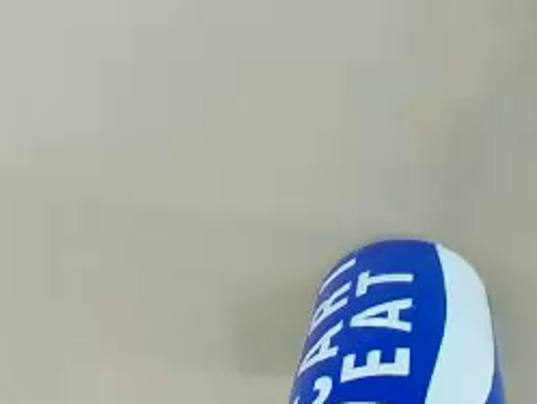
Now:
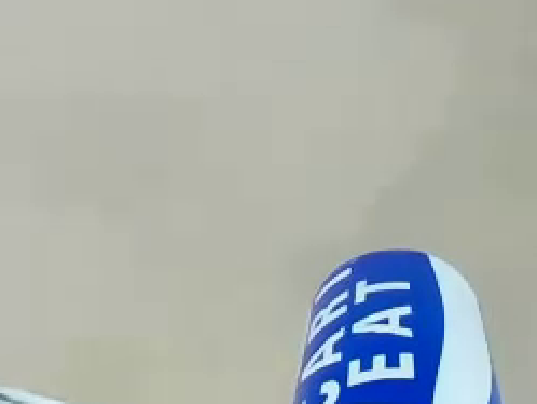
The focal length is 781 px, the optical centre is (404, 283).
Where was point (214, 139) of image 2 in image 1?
out of view
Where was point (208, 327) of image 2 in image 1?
[56, 342]
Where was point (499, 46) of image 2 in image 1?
out of view
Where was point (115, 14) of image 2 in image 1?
out of view
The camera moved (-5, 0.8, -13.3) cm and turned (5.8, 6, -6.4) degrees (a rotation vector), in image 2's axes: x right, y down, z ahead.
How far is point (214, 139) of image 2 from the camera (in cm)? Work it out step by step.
Same point in image 1: out of view, so can't triangulate
Depth by eye ≈ 32.5 cm
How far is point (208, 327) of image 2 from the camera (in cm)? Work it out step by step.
Same point in image 1: (56, 342)
Lens distortion: too large to triangulate
Depth by eye ≈ 35.8 cm
